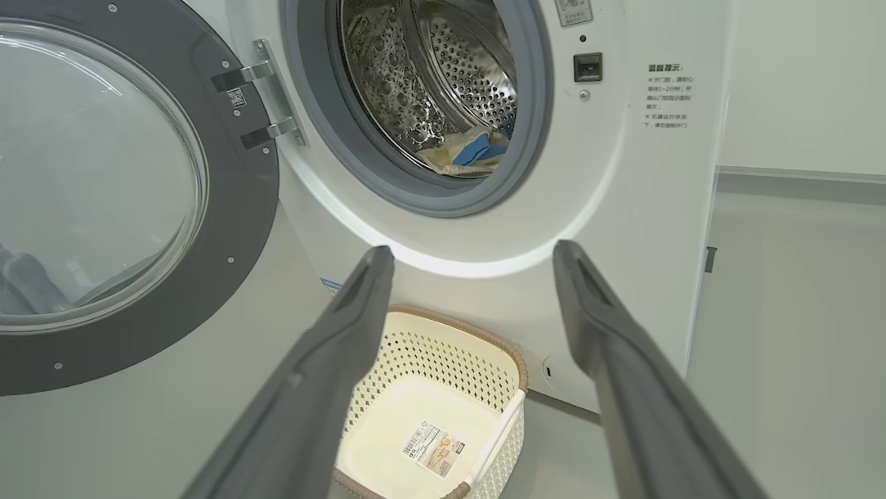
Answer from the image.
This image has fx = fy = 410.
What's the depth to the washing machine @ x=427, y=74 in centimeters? approx. 73.1 cm
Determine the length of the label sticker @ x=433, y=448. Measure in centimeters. approx. 7.3 cm
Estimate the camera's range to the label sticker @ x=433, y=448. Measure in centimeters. approx. 54.5 cm
